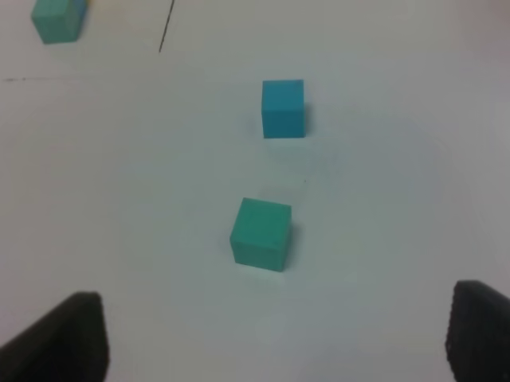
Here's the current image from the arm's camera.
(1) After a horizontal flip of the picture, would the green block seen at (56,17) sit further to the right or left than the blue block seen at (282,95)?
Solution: Right
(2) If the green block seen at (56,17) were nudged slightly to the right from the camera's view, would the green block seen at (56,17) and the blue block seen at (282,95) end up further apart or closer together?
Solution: Closer together
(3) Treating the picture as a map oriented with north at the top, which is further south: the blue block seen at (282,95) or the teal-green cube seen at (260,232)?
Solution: The teal-green cube
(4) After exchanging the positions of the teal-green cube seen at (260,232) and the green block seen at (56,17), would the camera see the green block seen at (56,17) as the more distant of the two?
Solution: No
